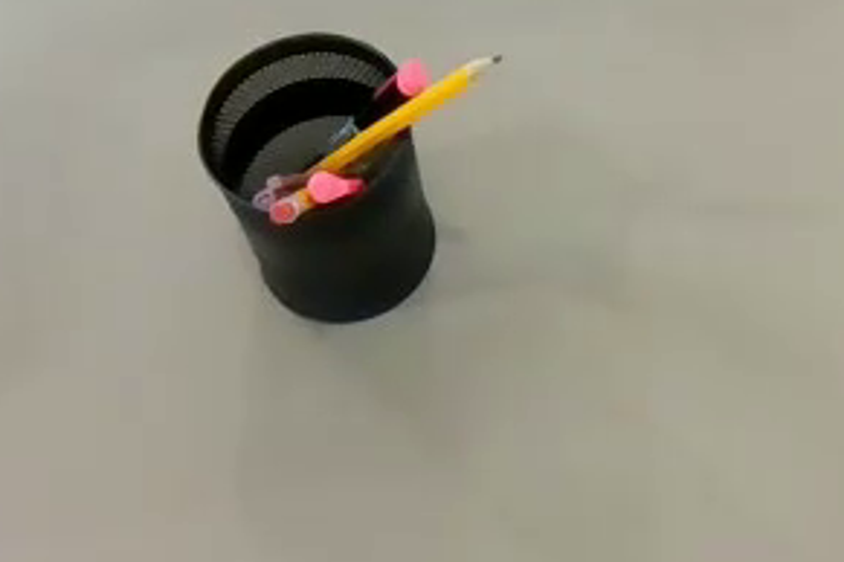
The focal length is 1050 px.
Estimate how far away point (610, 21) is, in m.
0.507
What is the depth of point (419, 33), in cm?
51.9
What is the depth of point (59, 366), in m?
0.477
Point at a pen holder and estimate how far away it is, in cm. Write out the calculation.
Pixel: (352, 259)
Edge pixels: (279, 43), (351, 320)
Size in the image = √((351 − 279)² + (320 − 43)²) = 286 px
Actual size ≈ 12.2 cm
Depth = focal length × actual size / size in the image = 1050 × 12.2 / 286 = 44.8 cm
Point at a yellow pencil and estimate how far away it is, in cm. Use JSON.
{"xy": [352, 154], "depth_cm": 36.3}
